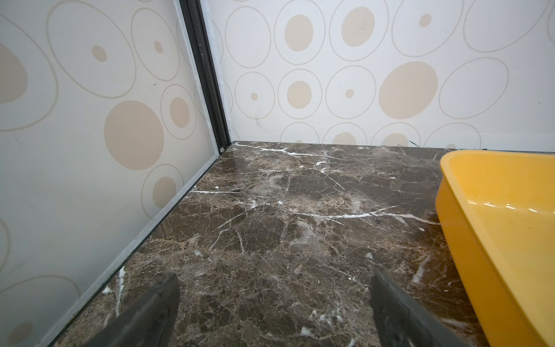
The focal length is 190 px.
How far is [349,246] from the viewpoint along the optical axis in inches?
9.30

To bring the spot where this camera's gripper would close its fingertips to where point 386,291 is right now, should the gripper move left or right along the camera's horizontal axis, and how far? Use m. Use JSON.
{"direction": "right", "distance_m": 0.048}

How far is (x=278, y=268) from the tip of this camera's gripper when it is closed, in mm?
137

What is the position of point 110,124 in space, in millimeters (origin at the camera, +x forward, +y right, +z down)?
(280, -237, -67)

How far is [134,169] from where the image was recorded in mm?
319

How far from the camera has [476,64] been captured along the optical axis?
0.357 m

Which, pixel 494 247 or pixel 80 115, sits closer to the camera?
pixel 494 247

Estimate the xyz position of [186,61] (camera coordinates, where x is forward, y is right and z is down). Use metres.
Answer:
(0.420, -0.191, -0.227)

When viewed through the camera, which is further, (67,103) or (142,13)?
(142,13)

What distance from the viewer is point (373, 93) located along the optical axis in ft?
1.374

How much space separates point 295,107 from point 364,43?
0.179 m

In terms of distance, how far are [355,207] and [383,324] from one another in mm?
215

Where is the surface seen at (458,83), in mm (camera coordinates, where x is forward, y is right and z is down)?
(376, 356, -164)

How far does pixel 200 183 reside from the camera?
1.215 feet

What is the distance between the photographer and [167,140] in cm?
38.2

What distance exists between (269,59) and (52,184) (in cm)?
40.6

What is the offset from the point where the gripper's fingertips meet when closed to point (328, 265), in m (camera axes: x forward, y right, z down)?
(0.126, 0.062, 0.045)

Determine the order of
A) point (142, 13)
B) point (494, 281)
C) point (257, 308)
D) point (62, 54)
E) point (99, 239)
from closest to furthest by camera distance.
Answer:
point (494, 281), point (257, 308), point (62, 54), point (99, 239), point (142, 13)

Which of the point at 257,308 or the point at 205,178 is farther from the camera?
the point at 205,178

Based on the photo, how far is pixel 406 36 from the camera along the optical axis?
0.360 metres

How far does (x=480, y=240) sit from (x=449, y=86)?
14.47 inches

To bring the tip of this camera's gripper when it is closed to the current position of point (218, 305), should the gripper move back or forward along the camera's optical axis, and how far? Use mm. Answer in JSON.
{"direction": "forward", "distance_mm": 102}

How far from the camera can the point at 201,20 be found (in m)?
0.411

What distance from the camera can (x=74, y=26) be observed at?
23.4 centimetres

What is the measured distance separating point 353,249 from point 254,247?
0.121 metres

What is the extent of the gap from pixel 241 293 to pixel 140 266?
136 millimetres

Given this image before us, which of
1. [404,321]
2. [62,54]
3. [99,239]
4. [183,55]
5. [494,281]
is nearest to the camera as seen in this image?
[404,321]
